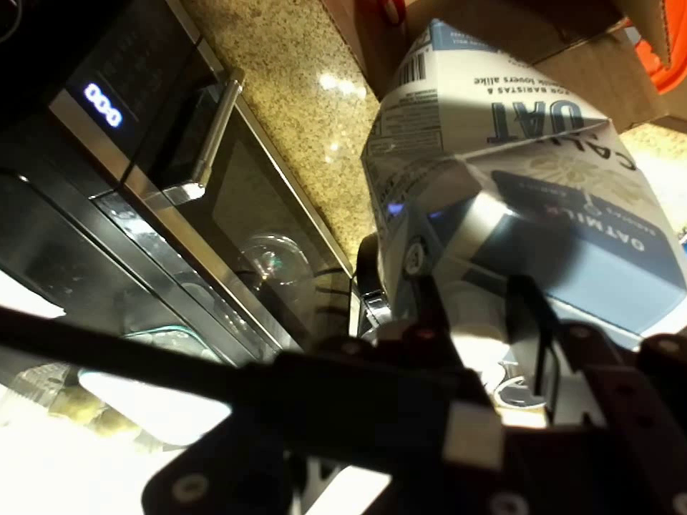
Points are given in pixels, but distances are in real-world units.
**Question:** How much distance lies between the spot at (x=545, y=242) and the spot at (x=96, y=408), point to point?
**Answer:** Around 58.3cm.

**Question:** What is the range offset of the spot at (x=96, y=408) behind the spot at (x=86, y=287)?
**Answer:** About 9.3cm.

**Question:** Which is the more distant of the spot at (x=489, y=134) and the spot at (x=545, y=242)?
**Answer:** The spot at (x=489, y=134), I'd say.

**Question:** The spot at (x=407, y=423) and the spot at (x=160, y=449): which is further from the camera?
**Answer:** The spot at (x=160, y=449) sits farther back.

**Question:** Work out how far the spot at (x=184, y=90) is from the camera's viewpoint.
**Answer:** About 55.8cm from the camera.

